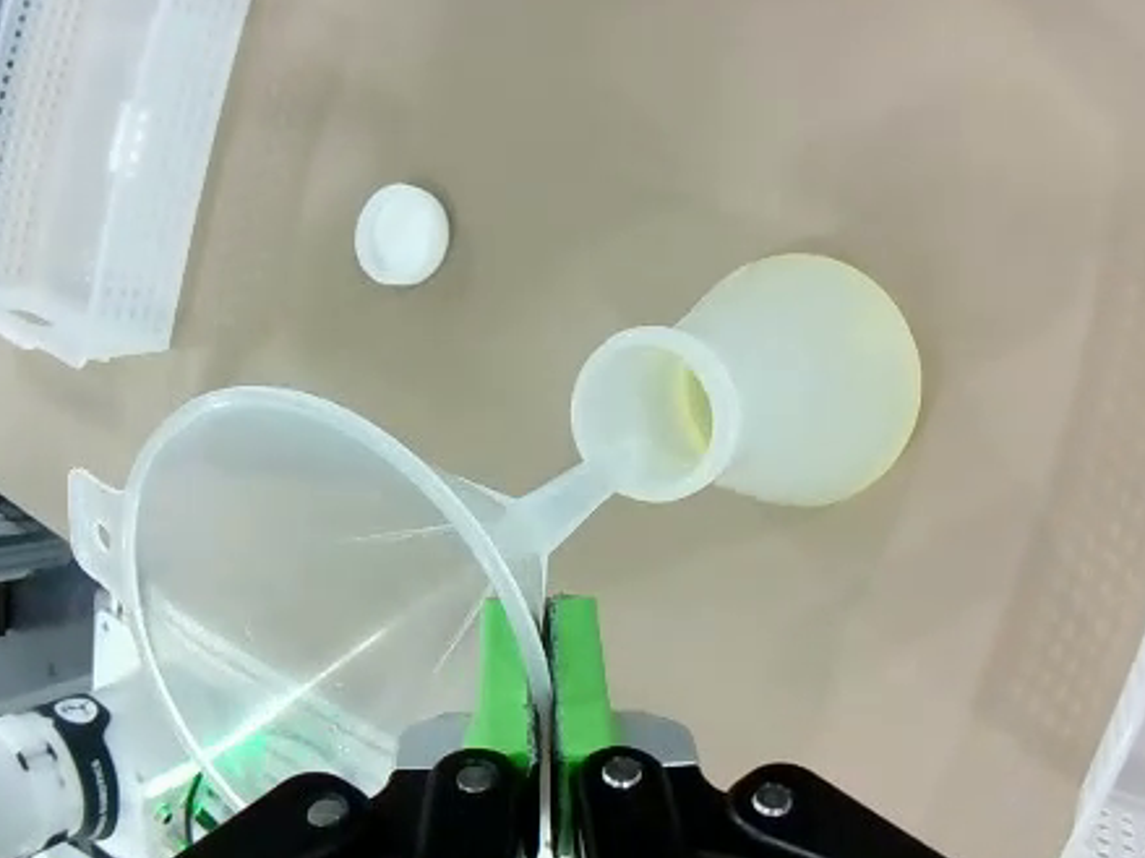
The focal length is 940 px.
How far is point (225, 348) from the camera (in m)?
0.568
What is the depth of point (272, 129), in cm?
54.3
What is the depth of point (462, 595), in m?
0.172
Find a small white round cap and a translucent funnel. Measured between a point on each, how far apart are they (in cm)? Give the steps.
Small white round cap: at (405, 236), depth: about 48.6 cm
Translucent funnel: at (301, 551), depth: about 17.5 cm
Difference across the image: about 11.8 cm
Depth difference = 48.6 - 17.5 = 31.1 cm
Distance = sqrt(difference across the image^2 + depth difference^2) = sqrt(11.8^2 + 31.1^2) = 33.3 cm
